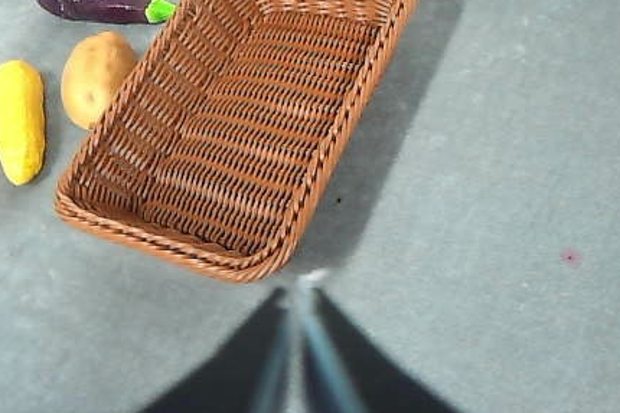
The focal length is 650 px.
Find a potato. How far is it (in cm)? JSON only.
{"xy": [100, 61], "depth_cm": 55.0}
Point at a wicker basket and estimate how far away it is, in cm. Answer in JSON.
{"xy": [202, 171], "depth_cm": 51.3}
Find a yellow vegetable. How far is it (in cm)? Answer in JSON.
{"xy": [16, 89], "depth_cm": 57.7}
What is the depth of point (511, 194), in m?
0.44
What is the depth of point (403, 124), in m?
0.49
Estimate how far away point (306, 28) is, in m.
0.57
